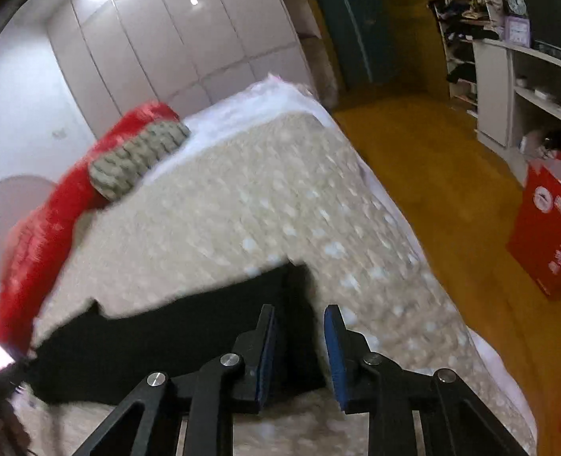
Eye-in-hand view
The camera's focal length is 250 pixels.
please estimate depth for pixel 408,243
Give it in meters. about 0.231 m
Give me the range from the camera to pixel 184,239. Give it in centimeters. about 33.4 cm
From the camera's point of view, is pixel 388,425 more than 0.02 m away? yes
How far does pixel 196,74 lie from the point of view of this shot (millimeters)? about 1692 mm
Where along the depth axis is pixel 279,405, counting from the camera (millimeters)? about 136 mm
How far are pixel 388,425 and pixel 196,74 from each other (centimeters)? about 226.2 cm
